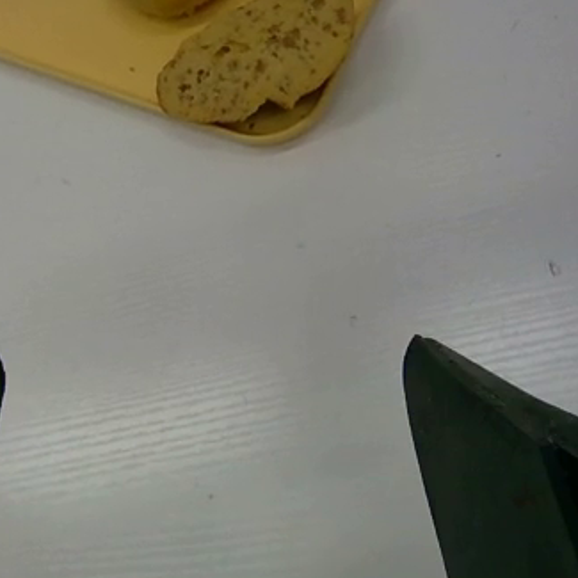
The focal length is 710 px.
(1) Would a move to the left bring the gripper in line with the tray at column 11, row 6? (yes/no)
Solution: yes
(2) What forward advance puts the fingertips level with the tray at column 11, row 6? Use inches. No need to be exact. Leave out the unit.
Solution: 13
